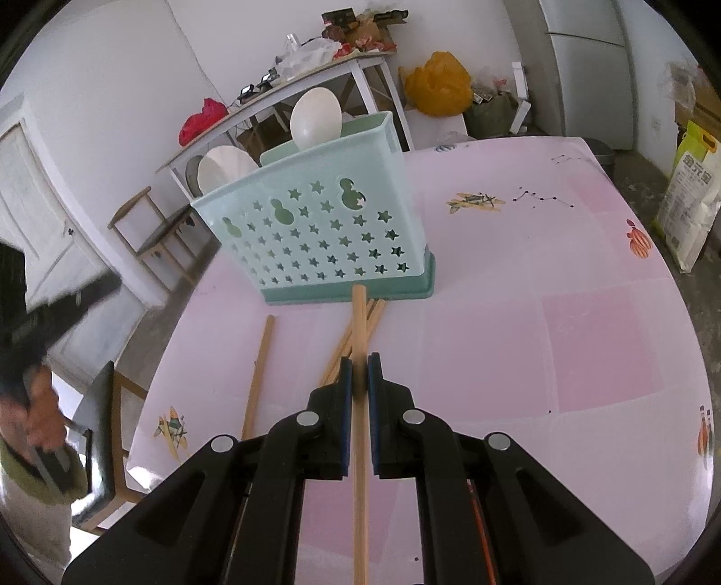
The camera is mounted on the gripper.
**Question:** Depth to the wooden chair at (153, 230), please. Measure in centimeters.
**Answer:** 148.6 cm

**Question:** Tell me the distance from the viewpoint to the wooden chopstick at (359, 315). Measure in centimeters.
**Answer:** 14.4 cm

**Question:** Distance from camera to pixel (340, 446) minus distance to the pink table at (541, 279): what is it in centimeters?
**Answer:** -12.4 cm

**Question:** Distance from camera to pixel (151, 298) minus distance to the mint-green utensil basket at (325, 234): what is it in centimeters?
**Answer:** 134.0 cm

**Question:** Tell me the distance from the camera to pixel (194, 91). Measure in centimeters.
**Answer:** 161.1 cm

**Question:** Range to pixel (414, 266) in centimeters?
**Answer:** 21.3 cm

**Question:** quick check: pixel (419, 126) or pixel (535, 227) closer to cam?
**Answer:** Pixel (535, 227)

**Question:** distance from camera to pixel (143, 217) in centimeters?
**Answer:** 140.3 cm

